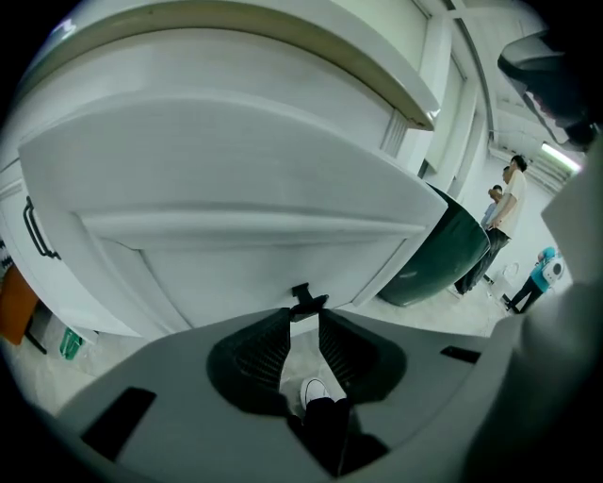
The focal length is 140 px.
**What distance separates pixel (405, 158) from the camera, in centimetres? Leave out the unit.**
85.5

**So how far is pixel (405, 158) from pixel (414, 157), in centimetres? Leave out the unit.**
8.2

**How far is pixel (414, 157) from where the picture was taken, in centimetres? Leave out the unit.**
84.0

